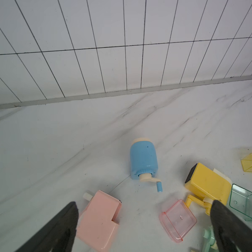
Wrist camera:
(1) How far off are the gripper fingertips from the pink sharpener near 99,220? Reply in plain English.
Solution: Roughly 19.3 centimetres.
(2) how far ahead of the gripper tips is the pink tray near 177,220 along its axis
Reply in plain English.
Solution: Estimated 10.5 centimetres.
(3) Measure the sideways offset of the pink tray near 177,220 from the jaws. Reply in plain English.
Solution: It comes to 7.4 centimetres right.
